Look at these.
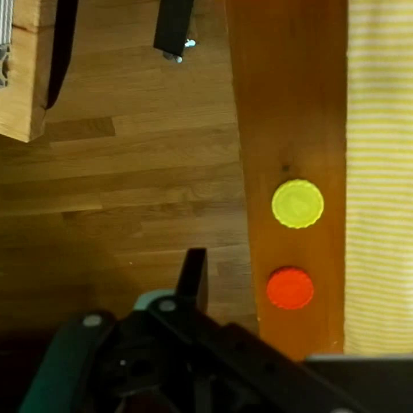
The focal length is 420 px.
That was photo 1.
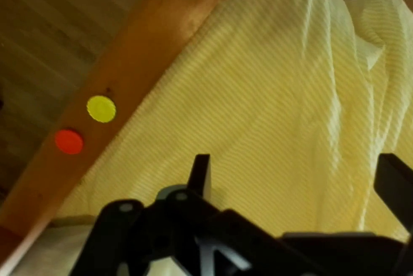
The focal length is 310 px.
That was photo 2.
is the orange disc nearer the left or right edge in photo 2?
Left

